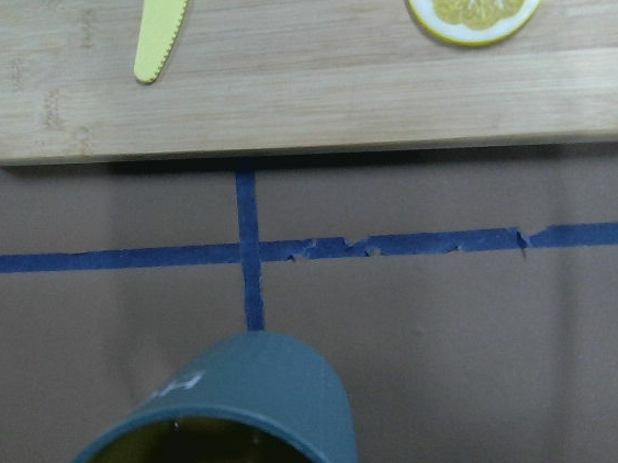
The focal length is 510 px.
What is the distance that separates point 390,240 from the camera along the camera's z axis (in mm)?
236

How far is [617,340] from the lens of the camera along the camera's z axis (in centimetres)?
22.1

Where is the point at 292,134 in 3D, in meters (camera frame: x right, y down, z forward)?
(-0.007, -0.044, 0.229)

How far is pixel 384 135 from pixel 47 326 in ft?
0.658

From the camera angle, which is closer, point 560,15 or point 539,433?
point 560,15

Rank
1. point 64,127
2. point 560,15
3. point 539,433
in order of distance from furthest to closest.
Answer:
point 64,127 → point 539,433 → point 560,15

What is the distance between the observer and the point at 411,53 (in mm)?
218

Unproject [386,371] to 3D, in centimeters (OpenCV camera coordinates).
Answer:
(3.7, 6.6, 23.9)

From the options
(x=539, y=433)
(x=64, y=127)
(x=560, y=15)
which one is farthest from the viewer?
(x=64, y=127)

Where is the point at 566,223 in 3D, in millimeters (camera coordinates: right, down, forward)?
(114, -4, 224)

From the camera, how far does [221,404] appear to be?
0.138 meters

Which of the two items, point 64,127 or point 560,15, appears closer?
point 560,15

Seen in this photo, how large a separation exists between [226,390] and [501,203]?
149 mm

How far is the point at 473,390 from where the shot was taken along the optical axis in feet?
0.761

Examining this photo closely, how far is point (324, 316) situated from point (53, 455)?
16.6cm

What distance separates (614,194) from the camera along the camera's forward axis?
0.220 metres

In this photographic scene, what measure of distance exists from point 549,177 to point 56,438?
279mm

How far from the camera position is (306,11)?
226 millimetres

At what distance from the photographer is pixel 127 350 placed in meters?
0.262

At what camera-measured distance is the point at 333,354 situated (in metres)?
0.243

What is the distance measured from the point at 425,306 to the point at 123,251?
153 mm

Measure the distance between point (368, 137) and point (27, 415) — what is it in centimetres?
23.1

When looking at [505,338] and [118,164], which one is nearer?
[505,338]
